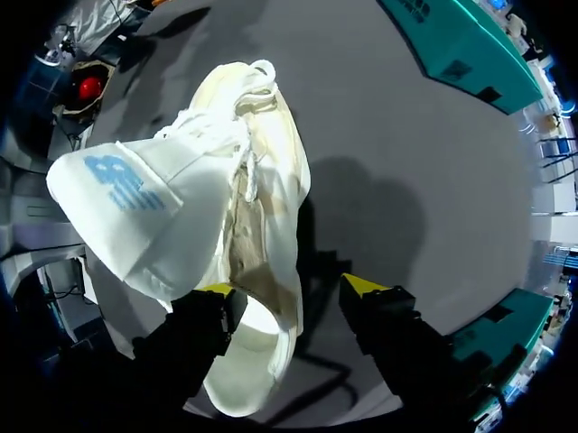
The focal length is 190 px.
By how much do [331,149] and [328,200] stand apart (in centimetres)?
5.2

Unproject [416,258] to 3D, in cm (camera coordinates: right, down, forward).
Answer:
(14.2, 5.6, 17.7)

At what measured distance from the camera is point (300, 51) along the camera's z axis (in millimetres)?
187

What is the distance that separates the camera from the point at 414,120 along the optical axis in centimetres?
18.0

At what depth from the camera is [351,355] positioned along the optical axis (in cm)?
17.7

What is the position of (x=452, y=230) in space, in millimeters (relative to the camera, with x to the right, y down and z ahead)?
(201, 27, 175)

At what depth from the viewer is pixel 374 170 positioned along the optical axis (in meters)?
0.18

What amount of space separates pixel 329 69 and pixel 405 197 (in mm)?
175

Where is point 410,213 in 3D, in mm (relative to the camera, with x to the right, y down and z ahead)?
(129, 5, 179)

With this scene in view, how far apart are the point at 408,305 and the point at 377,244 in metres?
0.12

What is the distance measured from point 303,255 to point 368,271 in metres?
0.07

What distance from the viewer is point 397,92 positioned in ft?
0.59

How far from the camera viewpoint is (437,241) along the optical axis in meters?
0.18

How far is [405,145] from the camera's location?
180 mm

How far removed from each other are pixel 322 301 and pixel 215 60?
1.091ft

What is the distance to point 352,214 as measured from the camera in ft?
0.59

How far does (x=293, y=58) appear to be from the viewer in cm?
18.7

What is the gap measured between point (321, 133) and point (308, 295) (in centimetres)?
16.7
